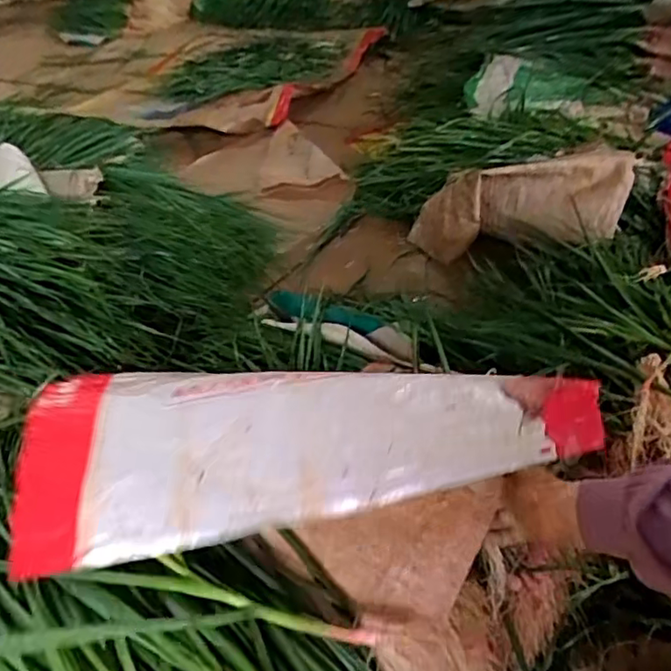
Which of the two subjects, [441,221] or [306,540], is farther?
[441,221]

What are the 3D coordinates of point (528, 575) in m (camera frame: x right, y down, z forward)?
(0.213, 0.264, 0.669)

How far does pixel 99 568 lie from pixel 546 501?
0.406m

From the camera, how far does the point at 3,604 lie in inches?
21.62

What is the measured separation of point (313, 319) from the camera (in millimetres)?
1040

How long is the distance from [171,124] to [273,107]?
1.196ft

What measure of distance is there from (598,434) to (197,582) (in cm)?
38.6

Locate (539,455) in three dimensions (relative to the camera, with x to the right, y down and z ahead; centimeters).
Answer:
(18.5, 10.9, 55.2)

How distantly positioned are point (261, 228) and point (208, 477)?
1003 millimetres

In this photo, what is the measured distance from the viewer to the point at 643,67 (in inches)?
84.43

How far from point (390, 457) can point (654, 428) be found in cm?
32.9

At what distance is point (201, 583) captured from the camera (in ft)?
1.789

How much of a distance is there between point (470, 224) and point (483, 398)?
74.0 centimetres

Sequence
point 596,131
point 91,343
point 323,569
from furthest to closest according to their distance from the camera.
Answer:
1. point 596,131
2. point 91,343
3. point 323,569

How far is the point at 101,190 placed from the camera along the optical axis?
4.191ft

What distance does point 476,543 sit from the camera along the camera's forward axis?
1.945 ft

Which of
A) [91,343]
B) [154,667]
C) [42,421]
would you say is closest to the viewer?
[154,667]

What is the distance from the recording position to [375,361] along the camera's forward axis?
2.894ft

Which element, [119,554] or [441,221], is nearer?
[119,554]

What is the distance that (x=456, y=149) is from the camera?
1542 mm

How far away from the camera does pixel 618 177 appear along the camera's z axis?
3.994 ft

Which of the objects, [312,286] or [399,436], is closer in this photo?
[399,436]

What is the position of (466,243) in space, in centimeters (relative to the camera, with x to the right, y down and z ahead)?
(28.7, -20.0, 133.2)
